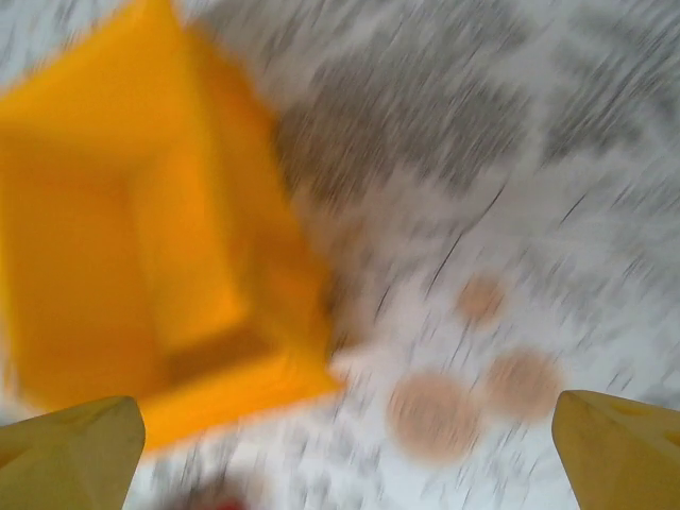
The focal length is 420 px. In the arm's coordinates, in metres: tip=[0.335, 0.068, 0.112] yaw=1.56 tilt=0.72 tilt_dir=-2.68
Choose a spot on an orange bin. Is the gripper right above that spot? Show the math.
Orange bin: pixel (164, 278)
Going straight down, the gripper lands at: (429, 371)
Gap right in the picture ≈ -0.147 m
Gap up in the picture ≈ 0.050 m
Picture right, in the arm's axes = (cos(yaw), sin(yaw)) = (cos(1.56), sin(1.56)) = (0.011, 1.000)
Picture up, in the arm's axes = (-sin(yaw), cos(yaw)) = (-1.000, 0.011)
Move = gap right × picture right + gap up × picture up = -0.147 × (0.011, 1.000) + 0.050 × (-1.000, 0.011) = (-0.052, -0.146) m
New position = tip + move = (0.335, 0.068) + (-0.052, -0.146) = (0.283, -0.078) m
Distance to move = √((-0.052)² + (-0.146)²) = 0.155 m
Lined up (within 0.02 m)? 0.155 ≥ 0.02, so no
